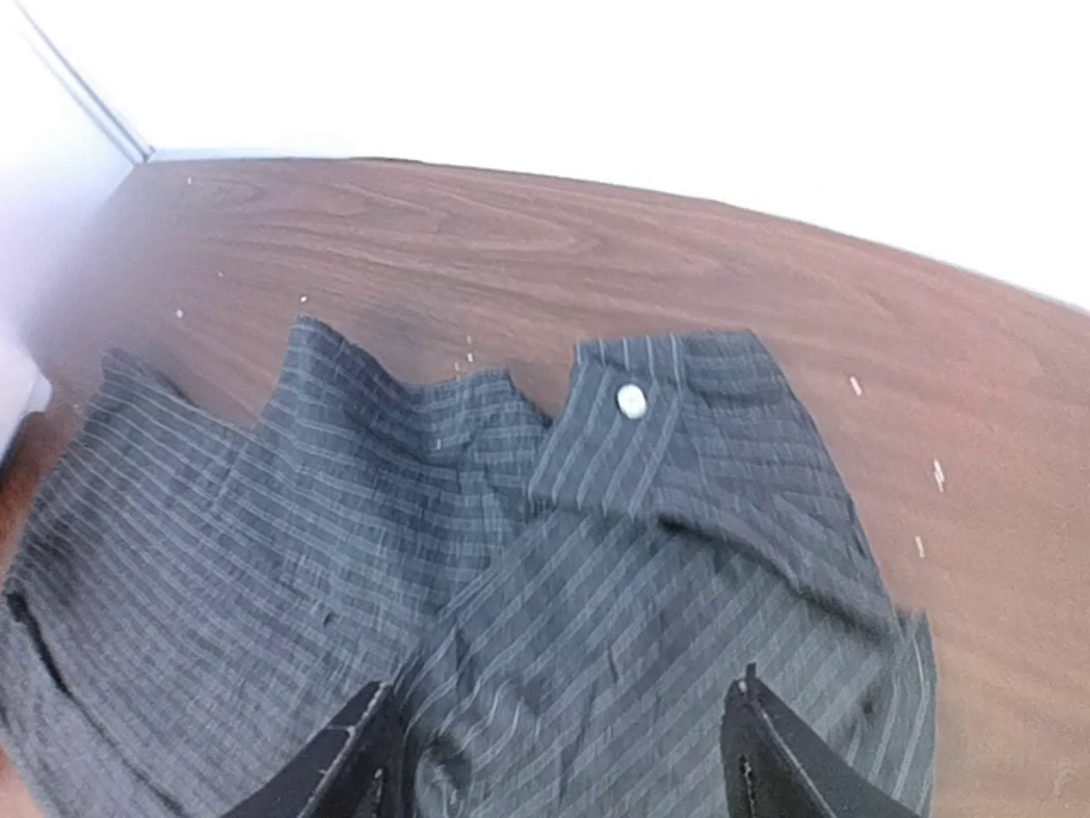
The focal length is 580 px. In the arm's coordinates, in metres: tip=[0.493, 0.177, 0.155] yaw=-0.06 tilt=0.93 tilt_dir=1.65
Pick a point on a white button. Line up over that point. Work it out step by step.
White button: at (631, 396)
Spot straight below the gripper: (628, 703)
Offset right in the picture ≈ 0.010 m
Offset up in the picture ≈ 0.124 m
Picture right, in the arm's axes = (cos(yaw), sin(yaw)) = (cos(-0.06), sin(-0.06)) = (0.998, -0.060)
Picture up, in the arm's axes = (-sin(yaw), cos(yaw)) = (0.060, 0.998)
Move = offset right * picture right + offset up * picture up = 0.010 * (0.998, -0.060) + 0.124 * (0.060, 0.998) = (0.017, 0.123) m
Target = tip + move = (0.493, 0.177) + (0.017, 0.123) = (0.510, 0.300) m
Distance to move = sqrt(0.017^2 + 0.123^2) = 0.124 m
Lined up before moving (within 0.02 m)? 0.124 >= 0.02, so no
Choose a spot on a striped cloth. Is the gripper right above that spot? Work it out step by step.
Striped cloth: at (562, 587)
Spot straight below the gripper: (628, 703)
Offset right in the picture ≈ -0.024 m
Offset up in the picture ≈ 0.049 m
Picture right, in the arm's axes = (cos(yaw), sin(yaw)) = (cos(-0.06), sin(-0.06)) = (0.998, -0.060)
Picture up, in the arm's axes = (-sin(yaw), cos(yaw)) = (0.060, 0.998)
Move = offset right * picture right + offset up * picture up = -0.024 * (0.998, -0.060) + 0.049 * (0.060, 0.998) = (-0.021, 0.050) m
Target = tip + move = (0.493, 0.177) + (-0.021, 0.050) = (0.472, 0.227) m
Distance to move = sqrt((-0.021)^2 + 0.050^2) = 0.054 m
Lined up (within 0.02 m)? 0.054 >= 0.02, so no
